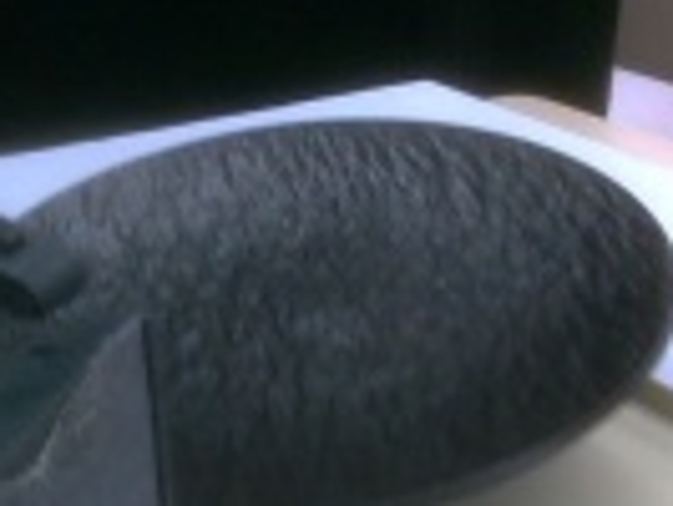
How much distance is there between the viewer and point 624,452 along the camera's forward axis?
14.05 inches

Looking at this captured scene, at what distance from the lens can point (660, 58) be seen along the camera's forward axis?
1.56 meters

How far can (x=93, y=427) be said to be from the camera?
8.3 centimetres

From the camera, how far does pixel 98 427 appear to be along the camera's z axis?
0.09 metres

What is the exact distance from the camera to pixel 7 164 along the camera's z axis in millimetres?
602
